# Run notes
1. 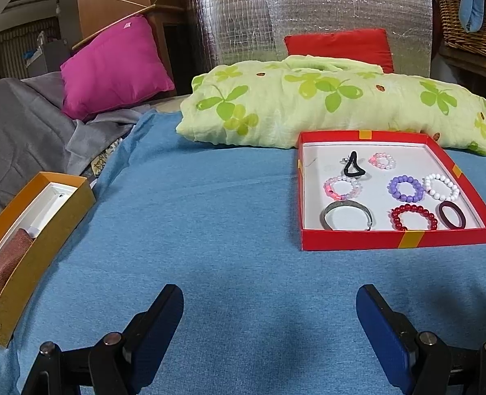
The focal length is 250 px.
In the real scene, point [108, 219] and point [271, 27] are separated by 37 in, point to point.
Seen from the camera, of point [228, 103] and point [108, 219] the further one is point [228, 103].
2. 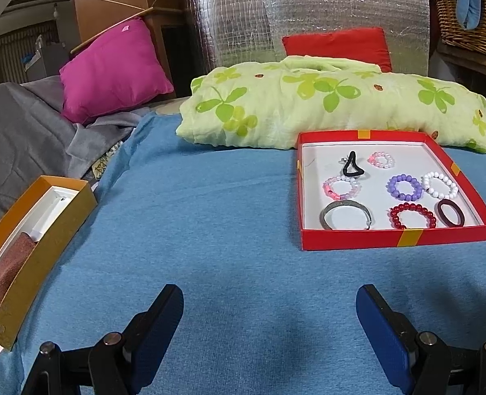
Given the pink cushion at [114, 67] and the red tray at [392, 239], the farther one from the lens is the pink cushion.
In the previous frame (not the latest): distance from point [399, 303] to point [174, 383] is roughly 9 in
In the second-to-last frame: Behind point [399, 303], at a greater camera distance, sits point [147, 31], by 20 in.
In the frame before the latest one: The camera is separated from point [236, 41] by 36 in.
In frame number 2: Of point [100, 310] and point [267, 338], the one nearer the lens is point [267, 338].
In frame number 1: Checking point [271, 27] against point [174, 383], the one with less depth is point [174, 383].
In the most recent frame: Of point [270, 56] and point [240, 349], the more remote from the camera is point [270, 56].
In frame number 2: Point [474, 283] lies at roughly 7 in from the camera.
